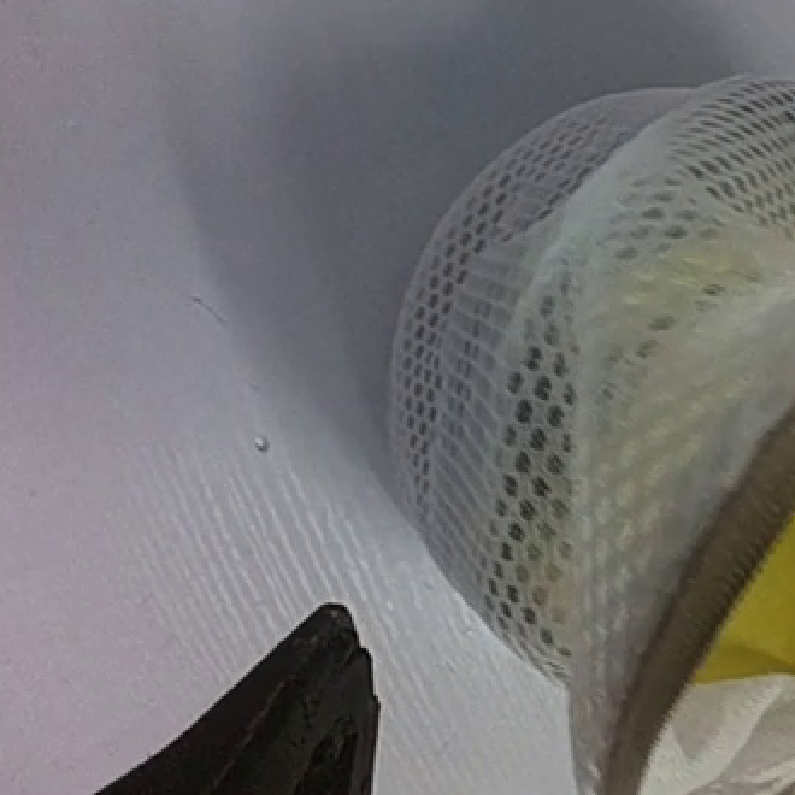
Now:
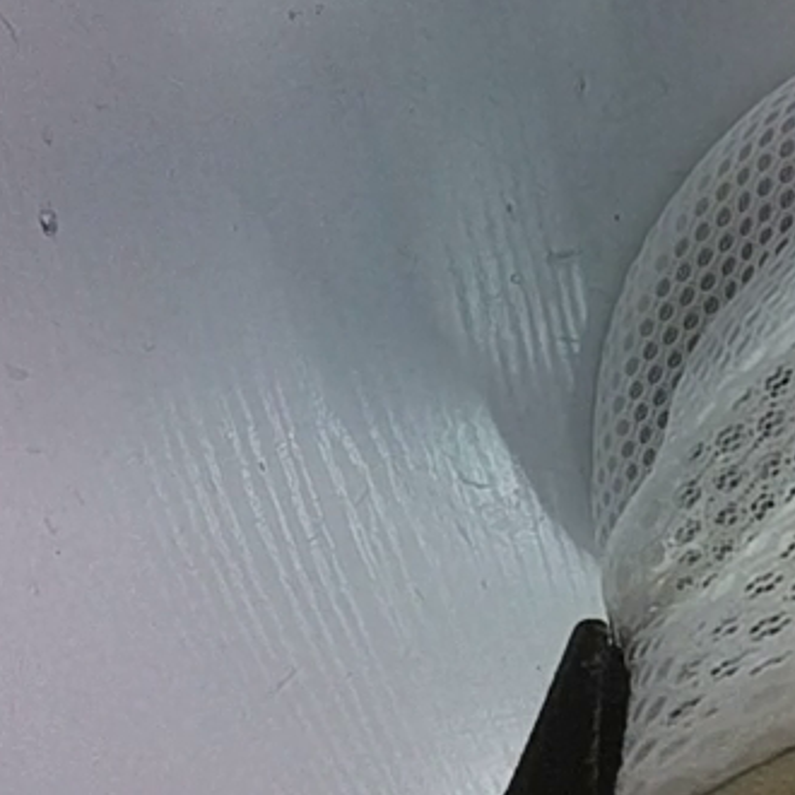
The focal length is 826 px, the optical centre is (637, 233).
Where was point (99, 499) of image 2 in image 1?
hidden
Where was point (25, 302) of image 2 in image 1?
[247, 500]
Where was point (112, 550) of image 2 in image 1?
hidden
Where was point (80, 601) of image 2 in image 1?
hidden
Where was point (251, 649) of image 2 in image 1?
[424, 721]
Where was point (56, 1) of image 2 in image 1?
[248, 291]
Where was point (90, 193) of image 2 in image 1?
[292, 420]
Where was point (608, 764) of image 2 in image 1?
on the gripper
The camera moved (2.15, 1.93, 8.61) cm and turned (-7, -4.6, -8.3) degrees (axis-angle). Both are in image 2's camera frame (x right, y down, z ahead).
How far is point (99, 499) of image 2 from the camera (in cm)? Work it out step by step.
In image 1: hidden, so can't triangulate
Depth by eye ≈ 14.2 cm
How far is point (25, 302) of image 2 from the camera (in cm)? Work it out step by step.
In image 1: (247, 500)
Lens distortion: too large to triangulate
Depth by eye ≈ 13.0 cm
